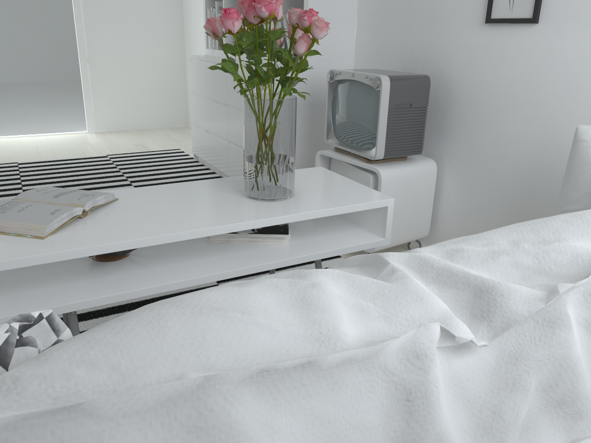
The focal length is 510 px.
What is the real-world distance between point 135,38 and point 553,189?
4.44 m

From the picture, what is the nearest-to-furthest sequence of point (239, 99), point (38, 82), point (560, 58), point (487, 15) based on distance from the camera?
1. point (560, 58)
2. point (487, 15)
3. point (239, 99)
4. point (38, 82)

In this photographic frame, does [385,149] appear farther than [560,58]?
Yes

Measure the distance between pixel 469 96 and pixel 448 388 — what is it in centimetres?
208

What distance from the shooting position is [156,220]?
1398mm

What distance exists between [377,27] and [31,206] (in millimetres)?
1944

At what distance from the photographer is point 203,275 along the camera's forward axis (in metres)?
1.40

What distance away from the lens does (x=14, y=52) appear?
9.39m

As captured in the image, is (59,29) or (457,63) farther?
(59,29)

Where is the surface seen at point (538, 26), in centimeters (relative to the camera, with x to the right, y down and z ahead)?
(88, -70, 185)

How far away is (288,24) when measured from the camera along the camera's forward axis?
1611 millimetres

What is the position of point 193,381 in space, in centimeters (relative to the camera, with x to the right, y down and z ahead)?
(-4, 6, 19)

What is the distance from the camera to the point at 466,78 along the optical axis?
217cm

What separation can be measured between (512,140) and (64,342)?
208cm

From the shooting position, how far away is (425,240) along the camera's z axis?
254 cm

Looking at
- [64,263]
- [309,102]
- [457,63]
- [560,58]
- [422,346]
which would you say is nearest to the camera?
[422,346]

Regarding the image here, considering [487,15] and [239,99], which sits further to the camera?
[239,99]

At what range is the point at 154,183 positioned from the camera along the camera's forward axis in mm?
3536

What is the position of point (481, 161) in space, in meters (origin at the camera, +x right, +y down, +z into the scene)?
(0.78, -0.25, 2.16)

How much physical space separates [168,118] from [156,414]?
561 centimetres

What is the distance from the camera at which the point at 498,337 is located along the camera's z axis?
1.01 feet

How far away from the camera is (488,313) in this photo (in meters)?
0.31

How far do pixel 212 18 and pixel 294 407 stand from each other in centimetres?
139
